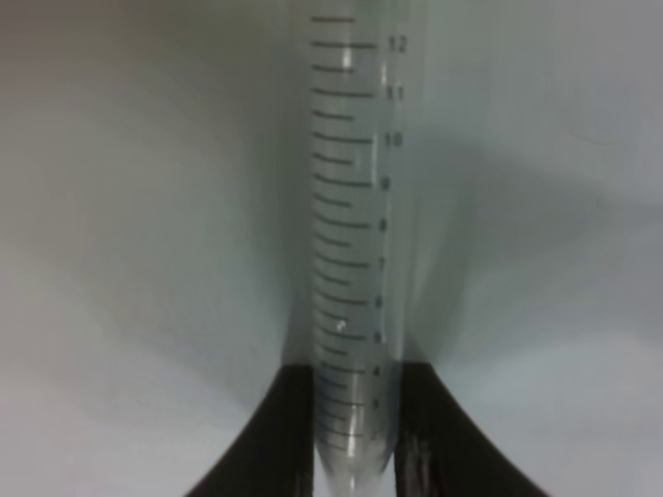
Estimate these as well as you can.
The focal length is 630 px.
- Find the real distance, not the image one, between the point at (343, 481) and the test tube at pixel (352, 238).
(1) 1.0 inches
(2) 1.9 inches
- (2) 1.9 inches
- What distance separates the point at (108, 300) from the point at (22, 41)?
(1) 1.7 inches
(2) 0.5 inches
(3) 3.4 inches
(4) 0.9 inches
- (1) 1.7 inches
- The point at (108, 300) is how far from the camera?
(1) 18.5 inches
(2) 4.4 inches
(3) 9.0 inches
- (2) 4.4 inches
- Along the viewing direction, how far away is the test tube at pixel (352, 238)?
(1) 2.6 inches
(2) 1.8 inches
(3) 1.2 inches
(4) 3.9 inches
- (4) 3.9 inches
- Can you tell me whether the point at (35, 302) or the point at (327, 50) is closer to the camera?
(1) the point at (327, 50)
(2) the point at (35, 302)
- (1) the point at (327, 50)
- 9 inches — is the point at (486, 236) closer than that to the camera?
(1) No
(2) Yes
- (2) Yes
